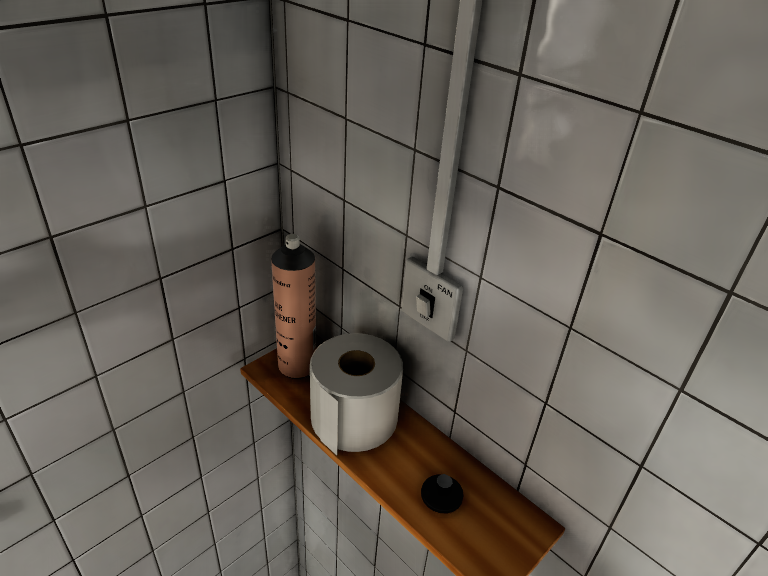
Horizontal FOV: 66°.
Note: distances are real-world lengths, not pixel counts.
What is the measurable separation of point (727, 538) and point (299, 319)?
49.4cm

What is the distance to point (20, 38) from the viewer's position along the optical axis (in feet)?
1.658

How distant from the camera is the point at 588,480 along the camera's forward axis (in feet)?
1.950

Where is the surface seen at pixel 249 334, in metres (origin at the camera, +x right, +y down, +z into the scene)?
(-0.201, 0.070, 0.885)

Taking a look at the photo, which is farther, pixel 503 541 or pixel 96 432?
pixel 96 432

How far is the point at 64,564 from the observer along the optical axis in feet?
2.732

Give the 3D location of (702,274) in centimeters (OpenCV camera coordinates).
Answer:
(23.2, -1.0, 43.0)

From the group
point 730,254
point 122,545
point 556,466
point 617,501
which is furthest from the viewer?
point 122,545

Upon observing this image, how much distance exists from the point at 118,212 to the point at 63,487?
38.4 cm

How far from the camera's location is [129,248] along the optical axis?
674 mm

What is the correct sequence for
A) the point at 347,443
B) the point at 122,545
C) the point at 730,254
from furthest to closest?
1. the point at 122,545
2. the point at 347,443
3. the point at 730,254

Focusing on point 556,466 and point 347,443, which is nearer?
point 556,466

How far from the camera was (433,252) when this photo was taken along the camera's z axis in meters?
0.608

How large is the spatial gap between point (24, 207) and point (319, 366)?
1.120 feet

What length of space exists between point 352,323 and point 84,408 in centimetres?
35.0

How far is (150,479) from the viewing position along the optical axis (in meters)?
0.878

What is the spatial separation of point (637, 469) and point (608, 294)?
0.579 feet

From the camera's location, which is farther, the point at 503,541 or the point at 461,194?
the point at 503,541

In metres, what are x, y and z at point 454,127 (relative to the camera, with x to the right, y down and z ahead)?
(0.063, -0.142, 0.525)

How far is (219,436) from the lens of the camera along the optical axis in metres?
0.946

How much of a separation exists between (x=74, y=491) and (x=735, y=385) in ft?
2.559

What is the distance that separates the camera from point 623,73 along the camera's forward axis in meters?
0.414

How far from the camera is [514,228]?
536mm
